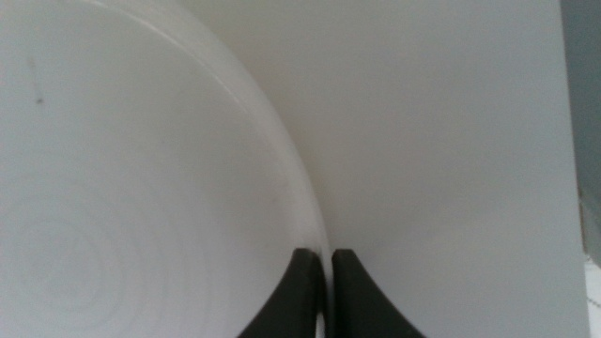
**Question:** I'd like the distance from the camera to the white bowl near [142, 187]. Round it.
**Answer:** around 13 cm

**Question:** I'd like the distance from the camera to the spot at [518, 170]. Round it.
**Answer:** around 12 cm

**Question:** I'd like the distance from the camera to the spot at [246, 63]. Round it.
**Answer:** around 13 cm

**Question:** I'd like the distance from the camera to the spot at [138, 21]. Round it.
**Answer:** around 13 cm

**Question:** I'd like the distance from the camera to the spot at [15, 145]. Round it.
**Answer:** around 13 cm

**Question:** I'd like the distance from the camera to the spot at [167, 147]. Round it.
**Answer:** around 13 cm

